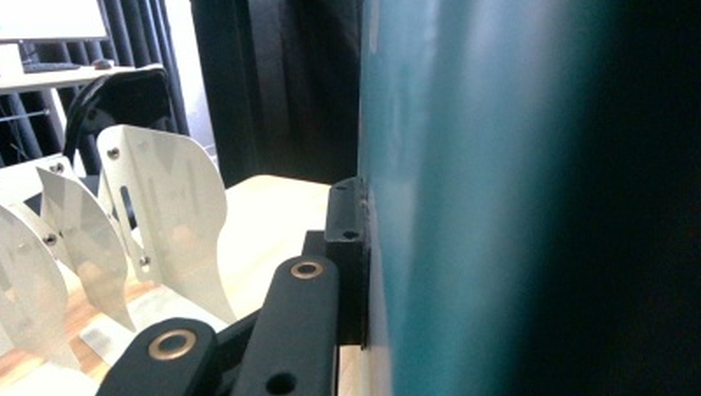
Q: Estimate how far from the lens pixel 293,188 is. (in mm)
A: Roughly 640 mm.
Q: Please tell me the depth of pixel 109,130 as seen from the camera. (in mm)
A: Approximately 327 mm.
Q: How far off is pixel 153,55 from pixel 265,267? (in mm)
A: About 2251 mm, straight-line.
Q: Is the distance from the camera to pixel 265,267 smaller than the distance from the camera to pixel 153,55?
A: Yes.
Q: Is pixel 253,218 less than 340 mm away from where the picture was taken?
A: No.
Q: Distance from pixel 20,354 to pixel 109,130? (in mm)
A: Approximately 203 mm.
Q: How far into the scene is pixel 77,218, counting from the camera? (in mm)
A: I'd say 284 mm.
